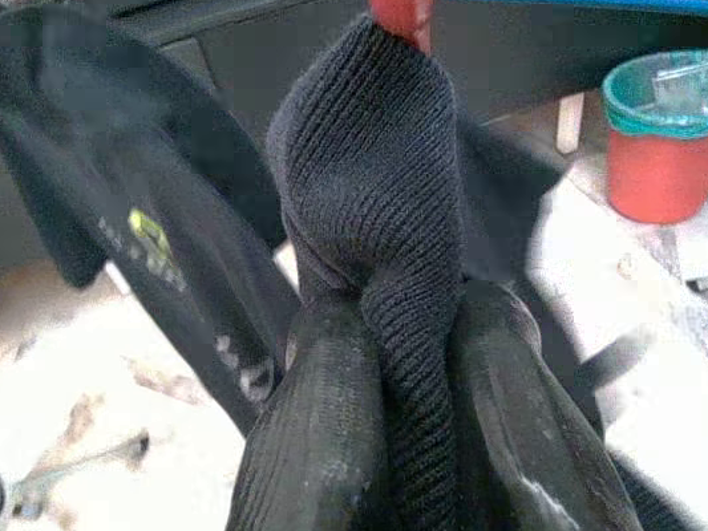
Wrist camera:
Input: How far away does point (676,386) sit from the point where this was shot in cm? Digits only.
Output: 80.9
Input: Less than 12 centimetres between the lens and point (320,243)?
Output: Yes
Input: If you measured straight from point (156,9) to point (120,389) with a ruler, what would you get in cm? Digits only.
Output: 68.1
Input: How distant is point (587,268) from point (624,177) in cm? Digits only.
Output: 19.1
